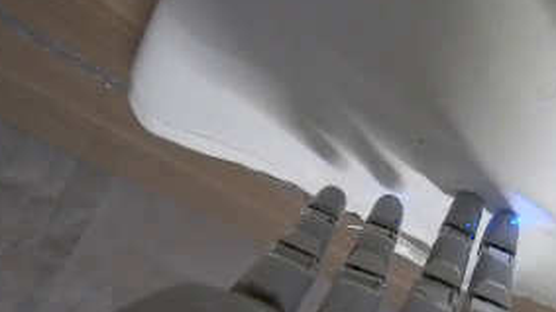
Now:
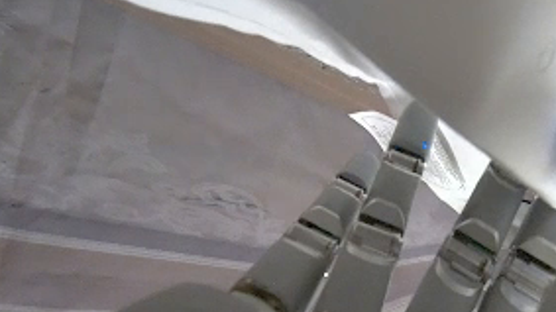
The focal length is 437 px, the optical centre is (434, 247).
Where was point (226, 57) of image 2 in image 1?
[206, 216]
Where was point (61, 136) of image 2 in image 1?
[22, 288]
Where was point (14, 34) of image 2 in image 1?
[0, 191]
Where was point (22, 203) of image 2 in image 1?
out of view
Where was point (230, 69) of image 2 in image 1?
[208, 227]
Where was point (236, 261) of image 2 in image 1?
out of view
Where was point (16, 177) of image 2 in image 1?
out of view
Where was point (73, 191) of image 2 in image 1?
out of view
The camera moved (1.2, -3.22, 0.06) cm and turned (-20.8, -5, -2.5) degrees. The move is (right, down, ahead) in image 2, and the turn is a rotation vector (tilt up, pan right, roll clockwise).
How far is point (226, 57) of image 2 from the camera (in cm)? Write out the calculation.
Same point in image 1: (206, 216)
Lens distortion: small, but non-square pixels can throw off triangulation
Depth by eye ~ 47.0 cm
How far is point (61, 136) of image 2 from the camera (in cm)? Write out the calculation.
Same point in image 1: (22, 288)
Lens distortion: small, but non-square pixels can throw off triangulation
Depth by eye ~ 39.4 cm
